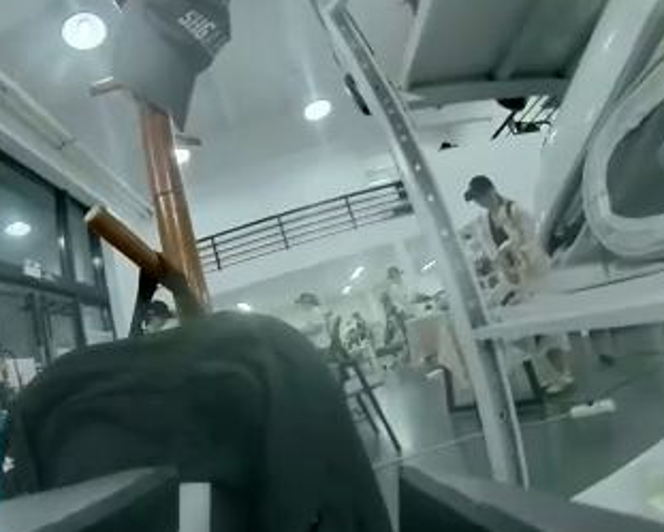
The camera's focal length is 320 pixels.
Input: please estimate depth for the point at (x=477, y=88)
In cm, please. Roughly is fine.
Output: It's 57 cm away.
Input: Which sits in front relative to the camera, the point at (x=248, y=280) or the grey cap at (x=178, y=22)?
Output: The grey cap at (x=178, y=22) sits closer.
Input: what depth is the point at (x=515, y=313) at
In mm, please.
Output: Maybe 407 mm.
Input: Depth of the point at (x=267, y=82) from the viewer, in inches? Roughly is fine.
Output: Approximately 177 in.
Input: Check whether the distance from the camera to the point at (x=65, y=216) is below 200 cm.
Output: No.
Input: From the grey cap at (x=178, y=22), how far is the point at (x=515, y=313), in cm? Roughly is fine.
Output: Best guess: 53 cm.
